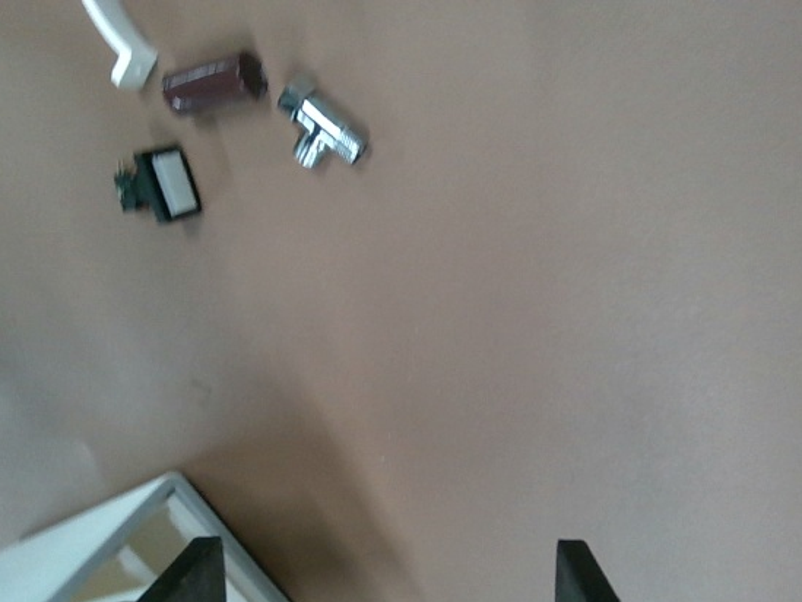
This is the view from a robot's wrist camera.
The white curved clamp, left of the hand or right of it? -> Left.
Give the sideways, vertical and forward/back distances from the fingertips to the metal fitting. -> 50 mm to the left, 185 mm up, 202 mm forward.
Say the depth of the white curved clamp. -> 368 mm.
